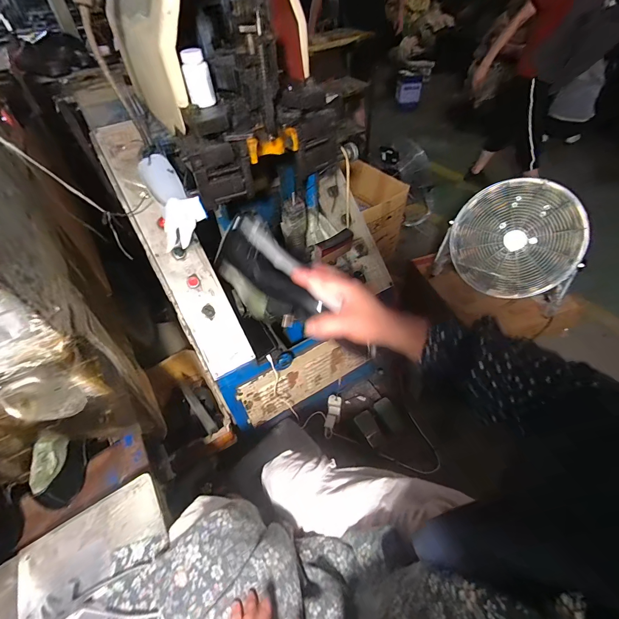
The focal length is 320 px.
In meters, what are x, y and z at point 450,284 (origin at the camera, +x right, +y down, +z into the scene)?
(0.745, -0.131, 1.708)

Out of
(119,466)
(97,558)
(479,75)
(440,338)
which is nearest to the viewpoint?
(440,338)

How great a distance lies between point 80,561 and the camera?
0.527 meters

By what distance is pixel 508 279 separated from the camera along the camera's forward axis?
147.4 cm

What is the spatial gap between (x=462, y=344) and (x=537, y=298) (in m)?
1.469

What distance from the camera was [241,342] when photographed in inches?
35.91

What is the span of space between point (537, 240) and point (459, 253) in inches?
11.95

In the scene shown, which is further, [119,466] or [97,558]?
[119,466]

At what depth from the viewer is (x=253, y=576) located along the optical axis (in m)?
0.474

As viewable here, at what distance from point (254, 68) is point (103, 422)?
84.6 cm

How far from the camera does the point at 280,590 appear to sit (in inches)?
18.46

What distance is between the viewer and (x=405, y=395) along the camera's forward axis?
4.806 feet

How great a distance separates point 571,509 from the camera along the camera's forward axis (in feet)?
1.094

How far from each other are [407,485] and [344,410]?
78.9cm

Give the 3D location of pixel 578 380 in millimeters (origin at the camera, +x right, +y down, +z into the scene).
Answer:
(296, 78, 357)

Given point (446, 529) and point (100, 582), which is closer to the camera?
point (446, 529)

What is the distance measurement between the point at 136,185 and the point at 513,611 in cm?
103.6

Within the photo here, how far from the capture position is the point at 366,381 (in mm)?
1522

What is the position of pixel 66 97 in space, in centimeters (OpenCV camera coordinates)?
(-87.9, -76.7, 116.8)

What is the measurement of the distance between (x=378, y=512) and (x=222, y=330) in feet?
1.921

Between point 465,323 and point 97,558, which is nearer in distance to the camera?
point 97,558

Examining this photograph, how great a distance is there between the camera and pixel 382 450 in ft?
4.375

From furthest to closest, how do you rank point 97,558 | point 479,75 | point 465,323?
point 479,75 → point 465,323 → point 97,558
